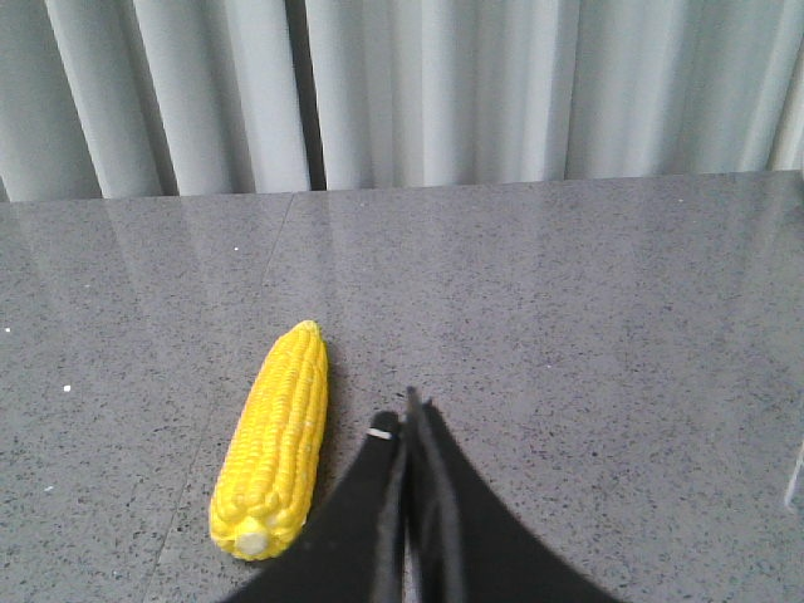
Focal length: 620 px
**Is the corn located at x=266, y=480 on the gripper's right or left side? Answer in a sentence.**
With respect to the fingers, the corn located at x=266, y=480 is located on the left.

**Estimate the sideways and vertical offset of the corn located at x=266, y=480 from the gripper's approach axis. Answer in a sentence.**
The in-plane displacement from the gripper axis to the corn located at x=266, y=480 amounts to 2.6 inches to the left and 4.6 inches down.

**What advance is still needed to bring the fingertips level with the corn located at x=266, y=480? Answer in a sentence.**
Along where the gripper points, the separation between its tips and the corn located at x=266, y=480 is 5.6 inches.

